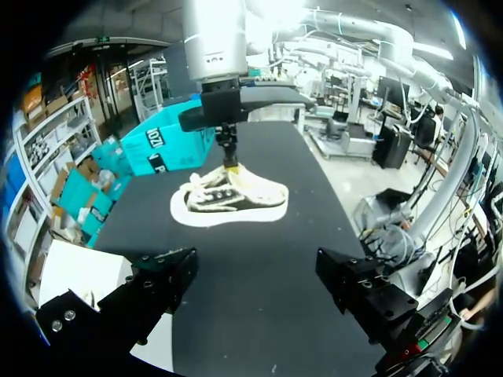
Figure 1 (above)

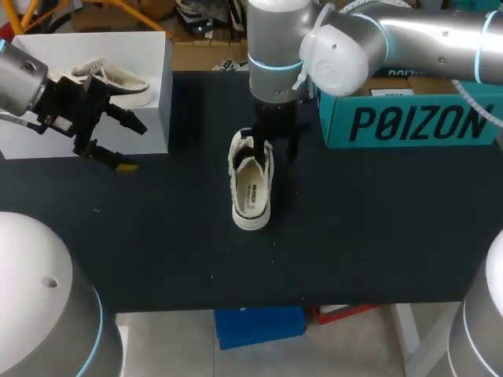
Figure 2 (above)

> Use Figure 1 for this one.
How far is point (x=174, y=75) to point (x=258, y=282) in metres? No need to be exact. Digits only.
1.8
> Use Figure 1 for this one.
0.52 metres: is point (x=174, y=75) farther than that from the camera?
yes
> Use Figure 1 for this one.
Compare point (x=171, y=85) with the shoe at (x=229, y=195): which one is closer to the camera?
shoe at (x=229, y=195)
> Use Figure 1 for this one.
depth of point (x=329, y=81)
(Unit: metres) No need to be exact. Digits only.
2.7
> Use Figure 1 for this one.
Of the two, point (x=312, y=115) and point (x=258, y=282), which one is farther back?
point (x=312, y=115)
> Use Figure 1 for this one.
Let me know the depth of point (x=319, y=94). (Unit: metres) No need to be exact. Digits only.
3.1
